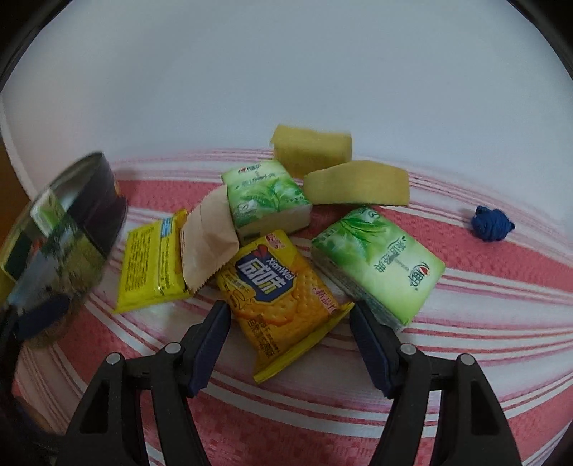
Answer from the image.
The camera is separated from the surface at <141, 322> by 12.5 cm.
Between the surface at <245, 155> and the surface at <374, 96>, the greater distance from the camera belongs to the surface at <245, 155>.
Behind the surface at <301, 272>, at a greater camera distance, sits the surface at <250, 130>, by 13.9 cm.
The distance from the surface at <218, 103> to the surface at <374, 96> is 19.4 cm.
